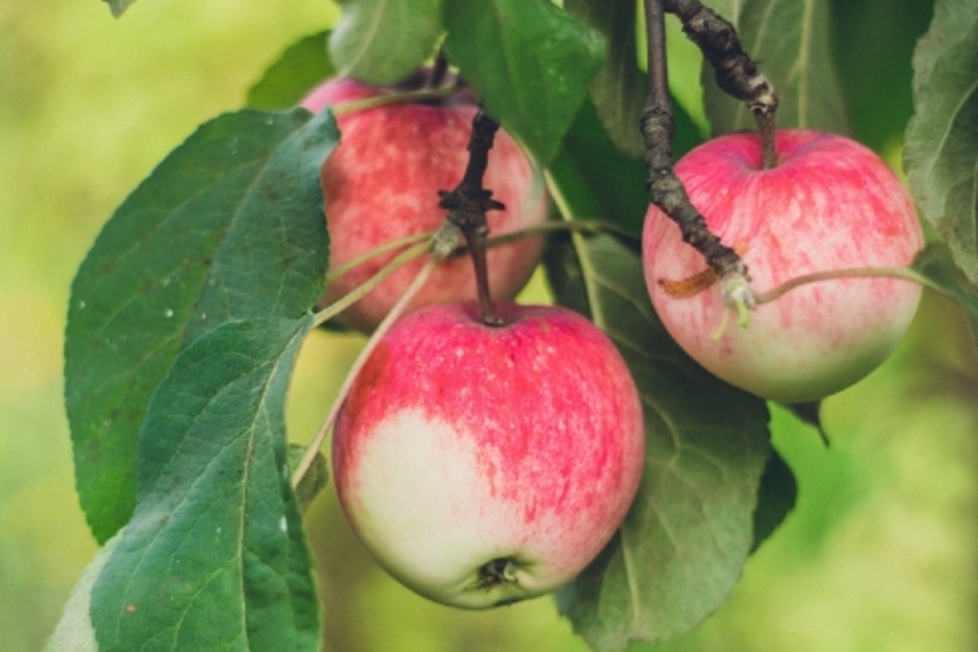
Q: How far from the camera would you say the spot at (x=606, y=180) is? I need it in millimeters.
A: 388 mm
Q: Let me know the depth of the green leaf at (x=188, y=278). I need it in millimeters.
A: 357 mm
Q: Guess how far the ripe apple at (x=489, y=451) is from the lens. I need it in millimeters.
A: 339 mm
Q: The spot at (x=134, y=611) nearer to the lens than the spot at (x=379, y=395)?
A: yes
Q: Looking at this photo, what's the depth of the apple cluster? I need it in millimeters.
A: 345 mm
